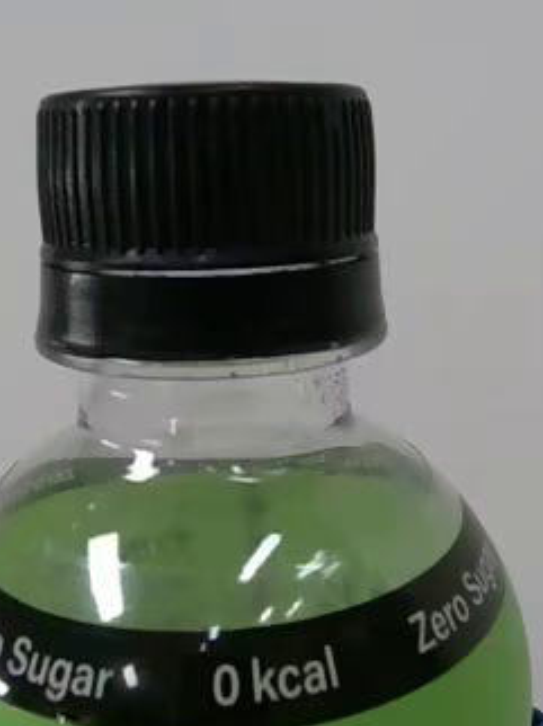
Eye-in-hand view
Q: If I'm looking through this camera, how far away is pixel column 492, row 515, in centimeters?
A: About 37.8 centimeters.
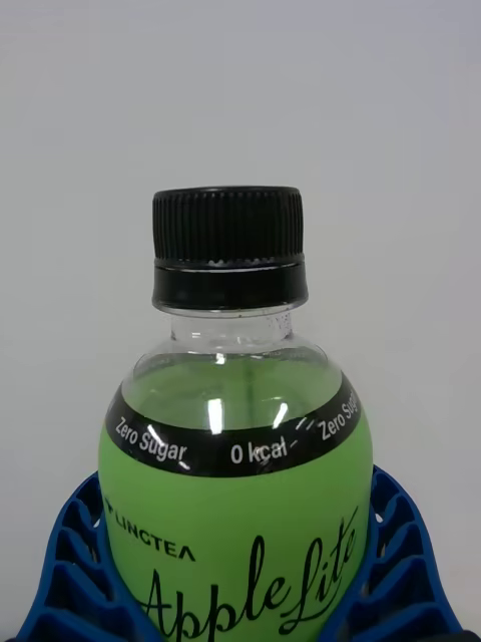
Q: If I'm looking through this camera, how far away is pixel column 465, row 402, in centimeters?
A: About 20.4 centimeters.
